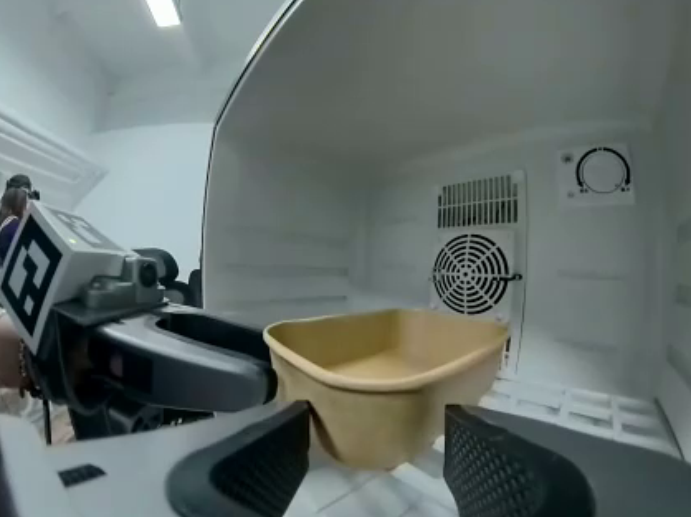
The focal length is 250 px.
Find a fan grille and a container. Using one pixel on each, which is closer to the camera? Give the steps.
Fan grille: pixel (475, 273), depth ~ 23.6 cm
Container: pixel (384, 360), depth ~ 17.3 cm
Compare the depths: 17.3 < 23.6
Answer: container
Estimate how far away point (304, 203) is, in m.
0.297
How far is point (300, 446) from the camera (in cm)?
8.3
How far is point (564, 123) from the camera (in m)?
0.160
